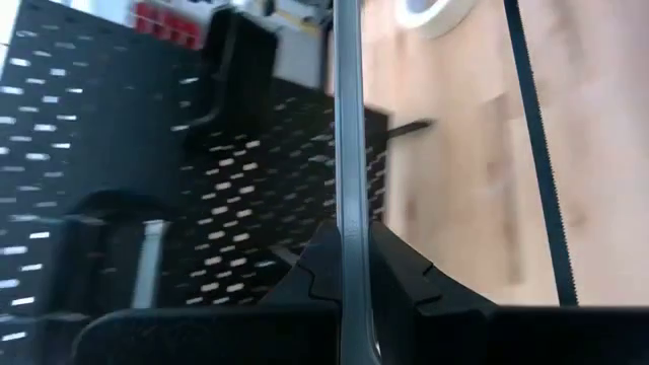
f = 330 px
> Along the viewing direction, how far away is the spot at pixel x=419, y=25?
approx. 422 mm
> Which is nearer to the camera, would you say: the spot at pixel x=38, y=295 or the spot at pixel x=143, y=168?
the spot at pixel x=38, y=295
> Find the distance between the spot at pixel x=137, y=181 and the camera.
approx. 296 mm
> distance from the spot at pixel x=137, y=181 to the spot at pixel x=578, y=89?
approx. 403 mm
